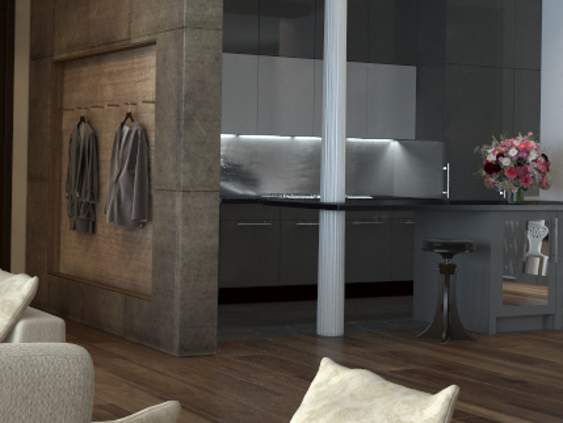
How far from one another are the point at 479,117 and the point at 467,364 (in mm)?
4537

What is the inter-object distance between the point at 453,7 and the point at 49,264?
4.59 meters

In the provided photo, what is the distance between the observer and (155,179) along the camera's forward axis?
7457 millimetres

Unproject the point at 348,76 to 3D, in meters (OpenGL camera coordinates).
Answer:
(0.63, 1.27, -10.96)

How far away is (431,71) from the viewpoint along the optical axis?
11.2 metres

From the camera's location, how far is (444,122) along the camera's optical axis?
1105cm

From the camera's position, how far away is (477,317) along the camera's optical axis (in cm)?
863

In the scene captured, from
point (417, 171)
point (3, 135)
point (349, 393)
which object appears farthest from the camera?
point (417, 171)

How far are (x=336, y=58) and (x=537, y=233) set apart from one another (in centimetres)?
202

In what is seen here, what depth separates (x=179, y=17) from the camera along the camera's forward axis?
716 cm

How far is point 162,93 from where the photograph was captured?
7.37 meters

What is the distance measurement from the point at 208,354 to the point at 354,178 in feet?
14.9

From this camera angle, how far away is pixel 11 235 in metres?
9.58

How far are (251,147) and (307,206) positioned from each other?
2.90 m

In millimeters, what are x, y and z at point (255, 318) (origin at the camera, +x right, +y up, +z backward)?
(-206, -829, -9101)

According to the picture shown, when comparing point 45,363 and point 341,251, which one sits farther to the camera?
point 341,251

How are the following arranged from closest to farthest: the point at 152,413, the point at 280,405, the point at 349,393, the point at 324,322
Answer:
the point at 152,413 → the point at 349,393 → the point at 280,405 → the point at 324,322

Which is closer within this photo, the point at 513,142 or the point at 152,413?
the point at 152,413

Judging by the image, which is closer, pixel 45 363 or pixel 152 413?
pixel 45 363

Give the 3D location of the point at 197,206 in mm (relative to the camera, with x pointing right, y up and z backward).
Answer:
(-521, 30, -7196)

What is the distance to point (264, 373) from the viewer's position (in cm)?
671

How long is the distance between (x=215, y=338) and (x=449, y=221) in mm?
2423

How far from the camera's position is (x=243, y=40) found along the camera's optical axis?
34.0 ft
